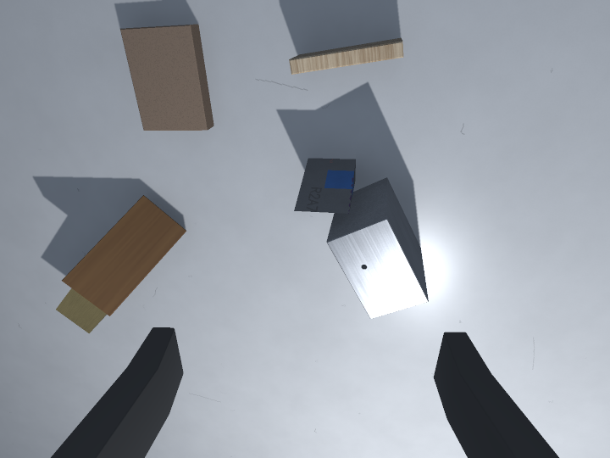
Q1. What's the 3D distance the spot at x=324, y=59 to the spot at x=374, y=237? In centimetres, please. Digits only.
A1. 12

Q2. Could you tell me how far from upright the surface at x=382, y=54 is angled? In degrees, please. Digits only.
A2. 89

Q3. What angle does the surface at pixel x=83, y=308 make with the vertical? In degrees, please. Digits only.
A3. 90

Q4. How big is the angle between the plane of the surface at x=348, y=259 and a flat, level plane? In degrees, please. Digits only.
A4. 0

